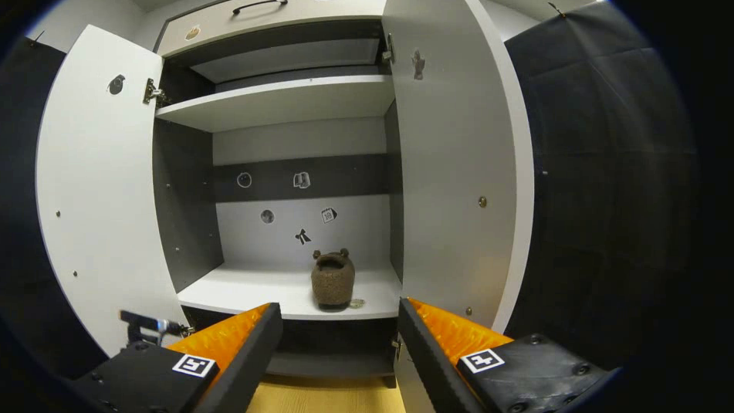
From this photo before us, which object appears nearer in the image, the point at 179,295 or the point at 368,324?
the point at 179,295

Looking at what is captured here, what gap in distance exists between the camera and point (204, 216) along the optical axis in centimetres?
56.1

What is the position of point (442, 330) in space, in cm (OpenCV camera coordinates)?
(4.0, 7.0, 10.6)

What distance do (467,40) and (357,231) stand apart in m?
0.597

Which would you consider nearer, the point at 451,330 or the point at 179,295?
the point at 451,330

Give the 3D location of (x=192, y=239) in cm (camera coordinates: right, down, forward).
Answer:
(-42.5, 10.0, 49.4)

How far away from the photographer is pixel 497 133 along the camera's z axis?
13.2 centimetres

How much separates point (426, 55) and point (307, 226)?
56.5cm

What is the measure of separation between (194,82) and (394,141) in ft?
1.764

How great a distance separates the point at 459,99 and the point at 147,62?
539 mm

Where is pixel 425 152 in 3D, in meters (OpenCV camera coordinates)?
(0.068, -0.069, 0.271)

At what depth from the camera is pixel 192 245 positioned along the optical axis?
49.1 cm

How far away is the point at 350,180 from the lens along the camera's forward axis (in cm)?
65.9

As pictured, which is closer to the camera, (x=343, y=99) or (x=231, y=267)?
(x=343, y=99)

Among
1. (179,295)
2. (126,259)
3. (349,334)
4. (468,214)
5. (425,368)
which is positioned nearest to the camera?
(425,368)

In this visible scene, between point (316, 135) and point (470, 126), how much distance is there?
0.541 meters

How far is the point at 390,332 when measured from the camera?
591mm

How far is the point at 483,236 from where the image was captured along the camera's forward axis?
16.1cm

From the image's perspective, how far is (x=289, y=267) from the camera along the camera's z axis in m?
0.641

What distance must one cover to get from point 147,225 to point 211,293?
0.229 m

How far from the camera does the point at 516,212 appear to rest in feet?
0.407

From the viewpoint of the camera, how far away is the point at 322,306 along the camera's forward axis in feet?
1.443

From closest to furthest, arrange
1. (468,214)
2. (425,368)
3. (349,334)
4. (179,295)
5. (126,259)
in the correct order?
(425,368)
(468,214)
(126,259)
(179,295)
(349,334)
